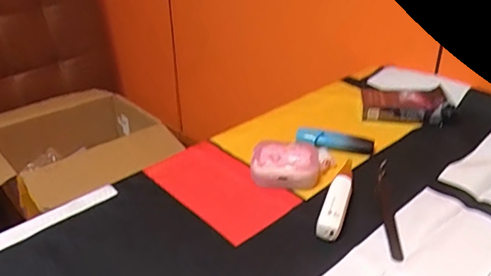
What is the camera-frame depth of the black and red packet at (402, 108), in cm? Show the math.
Edge pixels: (362, 107), (453, 106)
Physical size across the line of sight ~ 11.2 cm
Size in the image = sqrt((453 - 362)**2 + (107 - 106)**2) = 91 px
Focal length ~ 470 px
Distance = focal length * physical size / size in the image = 470 * 11.2 / 91 = 57.8 cm
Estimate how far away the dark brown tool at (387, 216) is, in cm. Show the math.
Edge pixels: (381, 162), (397, 261)
Physical size across the line of sight ~ 8.9 cm
Size in the image = sqrt((397 - 381)**2 + (261 - 162)**2) = 100 px
Distance = focal length * physical size / size in the image = 470 * 8.9 / 100 = 41.8 cm
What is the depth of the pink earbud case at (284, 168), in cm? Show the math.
Edge pixels: (250, 164), (320, 164)
Physical size across the line of sight ~ 6.9 cm
Size in the image = 320 - 250 = 70 px
Distance = focal length * physical size / size in the image = 470 * 6.9 / 70 = 46.3 cm
